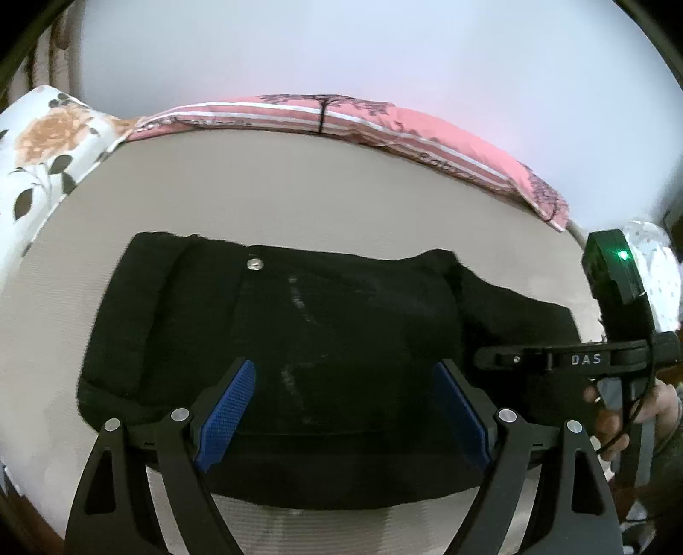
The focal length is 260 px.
How far do you reckon the surface at (452, 301) is from the surface at (321, 131)? Looks like 358 mm.
What's the camera's distance to the surface at (321, 131)? About 395 mm from the camera.
Estimate the camera's range to the surface at (260, 483). It's 123 mm away.
